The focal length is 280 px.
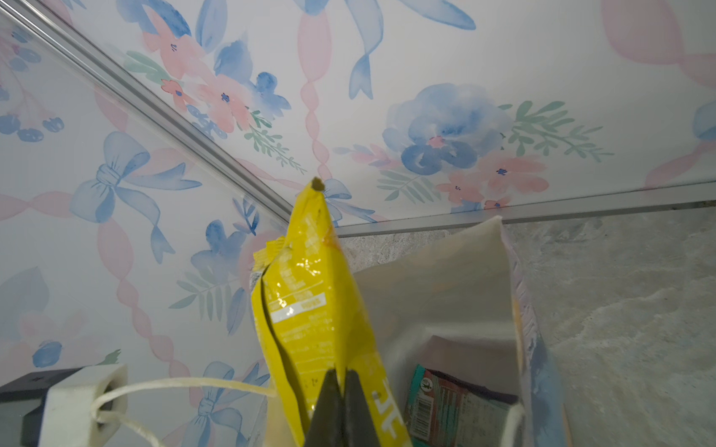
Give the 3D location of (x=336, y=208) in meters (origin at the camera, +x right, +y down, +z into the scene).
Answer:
(-0.049, -0.030, 0.618)

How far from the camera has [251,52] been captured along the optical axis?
1.169 feet

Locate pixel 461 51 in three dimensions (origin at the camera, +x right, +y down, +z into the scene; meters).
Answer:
(0.104, -0.163, 0.293)

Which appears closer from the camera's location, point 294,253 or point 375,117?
point 294,253

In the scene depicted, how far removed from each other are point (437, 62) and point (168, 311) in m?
0.537

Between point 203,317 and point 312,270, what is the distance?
529 millimetres

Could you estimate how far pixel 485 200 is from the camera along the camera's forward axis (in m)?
0.459

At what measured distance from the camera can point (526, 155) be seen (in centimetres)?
37.3

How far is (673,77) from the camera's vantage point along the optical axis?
0.877 ft

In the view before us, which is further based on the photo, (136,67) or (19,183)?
(136,67)

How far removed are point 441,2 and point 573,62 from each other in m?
0.134

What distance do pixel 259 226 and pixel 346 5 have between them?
1.489ft

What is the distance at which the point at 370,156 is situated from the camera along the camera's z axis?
45.4cm

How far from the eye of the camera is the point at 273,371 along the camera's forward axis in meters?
0.105

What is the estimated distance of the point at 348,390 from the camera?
76 millimetres

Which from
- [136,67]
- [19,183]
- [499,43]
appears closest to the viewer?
[499,43]

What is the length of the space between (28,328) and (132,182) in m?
0.227

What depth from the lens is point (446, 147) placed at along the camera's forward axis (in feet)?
1.307

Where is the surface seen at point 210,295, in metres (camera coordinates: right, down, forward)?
(-0.285, 0.129, 0.530)

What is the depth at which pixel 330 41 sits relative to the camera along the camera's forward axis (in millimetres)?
321

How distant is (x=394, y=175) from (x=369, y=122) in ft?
0.346

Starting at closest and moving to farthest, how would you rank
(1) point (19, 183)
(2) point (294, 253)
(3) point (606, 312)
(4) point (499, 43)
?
(2) point (294, 253), (4) point (499, 43), (3) point (606, 312), (1) point (19, 183)

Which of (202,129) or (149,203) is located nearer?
(149,203)
